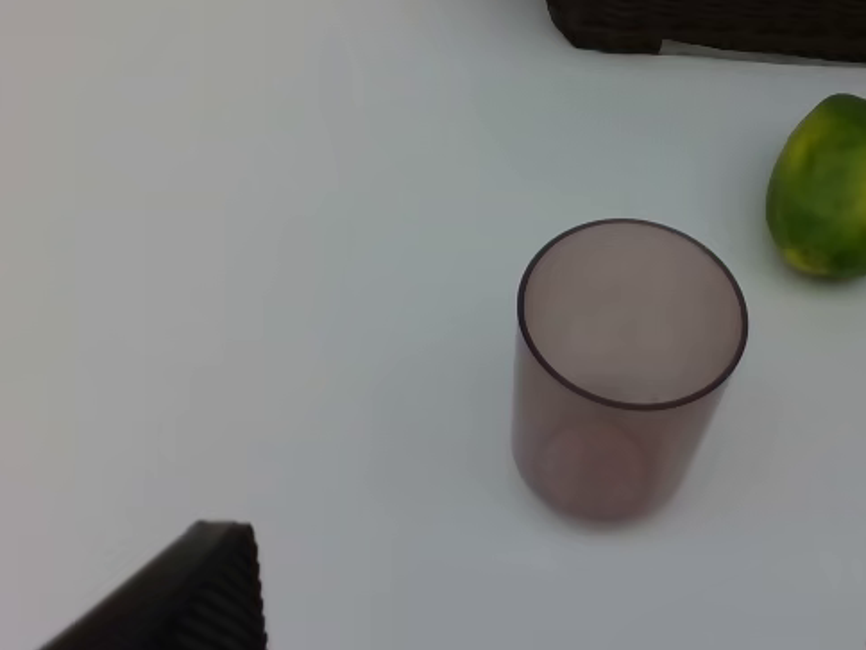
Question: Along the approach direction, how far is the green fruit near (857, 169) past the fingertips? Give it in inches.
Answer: 12 inches

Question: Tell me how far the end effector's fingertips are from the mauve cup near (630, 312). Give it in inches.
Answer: 10 inches

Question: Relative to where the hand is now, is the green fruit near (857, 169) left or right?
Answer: right

